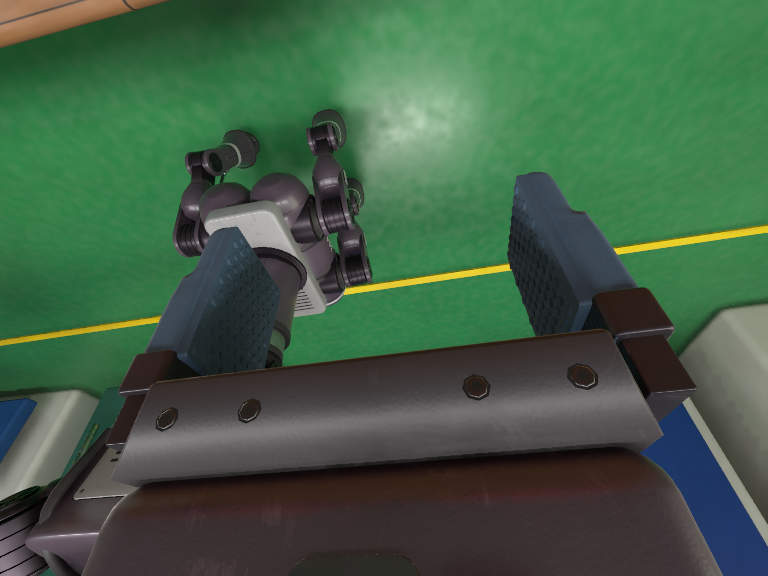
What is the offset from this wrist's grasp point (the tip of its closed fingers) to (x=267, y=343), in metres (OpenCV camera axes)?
(-0.042, 0.038, 0.000)

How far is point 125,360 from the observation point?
2.508 m

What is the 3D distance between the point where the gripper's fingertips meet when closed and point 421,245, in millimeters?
1615

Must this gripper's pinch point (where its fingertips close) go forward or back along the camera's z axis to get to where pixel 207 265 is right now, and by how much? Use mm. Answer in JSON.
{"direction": "back", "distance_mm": 21}

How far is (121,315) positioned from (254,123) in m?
1.598

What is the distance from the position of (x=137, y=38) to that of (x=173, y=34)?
0.367 ft

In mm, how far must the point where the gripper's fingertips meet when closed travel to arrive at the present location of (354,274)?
944

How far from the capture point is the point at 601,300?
2.90 inches

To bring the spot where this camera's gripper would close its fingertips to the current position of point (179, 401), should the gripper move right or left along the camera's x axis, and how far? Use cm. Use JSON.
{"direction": "left", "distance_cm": 4.1}

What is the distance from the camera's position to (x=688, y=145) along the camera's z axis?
1.355 metres

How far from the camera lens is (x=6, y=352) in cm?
238.0

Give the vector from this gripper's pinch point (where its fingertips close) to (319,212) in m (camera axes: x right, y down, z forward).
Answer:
(-0.166, -0.179, 0.768)

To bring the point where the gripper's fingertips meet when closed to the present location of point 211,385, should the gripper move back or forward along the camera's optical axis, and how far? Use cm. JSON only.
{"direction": "back", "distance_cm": 5.8}

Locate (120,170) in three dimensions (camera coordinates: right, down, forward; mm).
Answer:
(-1041, -464, 1369)

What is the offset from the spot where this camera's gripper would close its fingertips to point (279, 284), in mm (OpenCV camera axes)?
(-259, 8, 733)

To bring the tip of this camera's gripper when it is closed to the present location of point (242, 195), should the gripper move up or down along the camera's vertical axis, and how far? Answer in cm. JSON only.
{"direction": "up", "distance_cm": 22.2}

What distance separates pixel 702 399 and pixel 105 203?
3.750 meters

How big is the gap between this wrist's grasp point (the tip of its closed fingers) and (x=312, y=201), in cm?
86.5

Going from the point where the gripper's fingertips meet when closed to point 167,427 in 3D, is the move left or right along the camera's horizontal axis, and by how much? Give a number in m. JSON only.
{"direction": "left", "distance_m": 0.041}

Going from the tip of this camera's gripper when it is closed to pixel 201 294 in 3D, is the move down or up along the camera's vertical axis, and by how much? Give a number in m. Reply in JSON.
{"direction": "down", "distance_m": 0.019}
